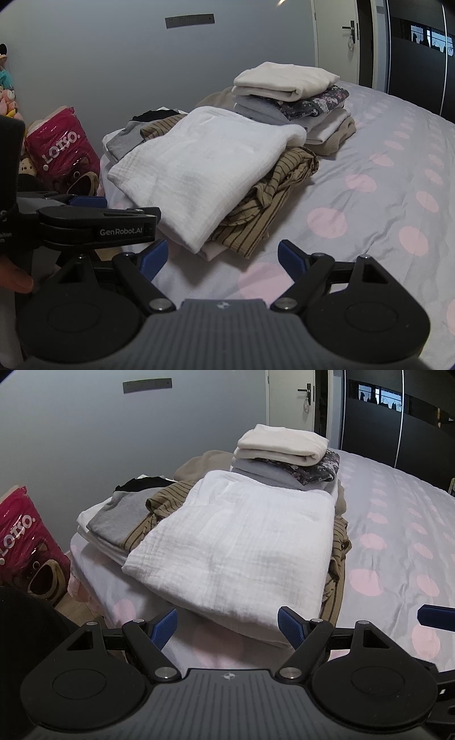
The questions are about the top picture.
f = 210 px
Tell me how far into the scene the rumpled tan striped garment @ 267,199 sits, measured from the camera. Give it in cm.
26.6 centimetres, roughly.
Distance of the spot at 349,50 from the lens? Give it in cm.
Looks like 153.3 centimetres.
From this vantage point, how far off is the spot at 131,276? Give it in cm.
The spot at 131,276 sits about 7.0 centimetres away.
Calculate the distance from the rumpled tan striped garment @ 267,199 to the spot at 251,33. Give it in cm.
About 193.3 centimetres, straight-line.
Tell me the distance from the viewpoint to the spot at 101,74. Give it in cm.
Roughly 118.1 centimetres from the viewpoint.
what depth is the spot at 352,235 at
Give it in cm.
Approximately 28.7 centimetres.
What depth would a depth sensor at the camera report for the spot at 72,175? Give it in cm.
Maybe 102.6 centimetres.
